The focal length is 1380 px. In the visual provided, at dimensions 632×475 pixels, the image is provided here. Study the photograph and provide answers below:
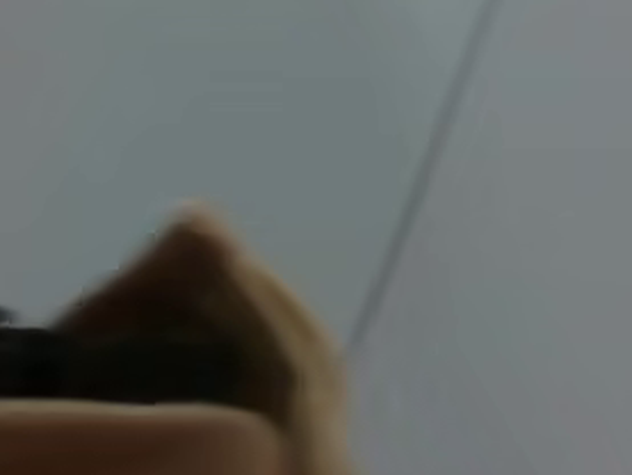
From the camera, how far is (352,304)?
64.3 centimetres

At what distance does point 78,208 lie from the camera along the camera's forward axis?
0.766 m

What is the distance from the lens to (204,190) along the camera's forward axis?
725 millimetres

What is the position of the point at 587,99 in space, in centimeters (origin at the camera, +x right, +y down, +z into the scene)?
(12.6, -6.4, 63.7)

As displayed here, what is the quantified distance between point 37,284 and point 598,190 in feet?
1.030

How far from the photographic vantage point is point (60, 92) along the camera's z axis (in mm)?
825

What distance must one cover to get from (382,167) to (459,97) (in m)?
0.052

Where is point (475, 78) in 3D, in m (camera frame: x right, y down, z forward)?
(0.079, -0.078, 0.675)

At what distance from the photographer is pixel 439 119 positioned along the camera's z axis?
0.673 meters

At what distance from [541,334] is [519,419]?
3.8 cm

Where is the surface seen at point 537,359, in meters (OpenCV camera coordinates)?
(0.093, 0.051, 0.584)

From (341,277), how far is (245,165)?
101mm

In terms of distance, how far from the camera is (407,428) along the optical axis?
1.958 feet

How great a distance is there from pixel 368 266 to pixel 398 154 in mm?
62

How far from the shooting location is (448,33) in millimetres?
697

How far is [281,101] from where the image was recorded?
0.731 m

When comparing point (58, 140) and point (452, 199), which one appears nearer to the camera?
point (452, 199)

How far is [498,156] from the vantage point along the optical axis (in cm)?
64.4

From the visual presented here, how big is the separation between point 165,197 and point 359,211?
4.86 inches
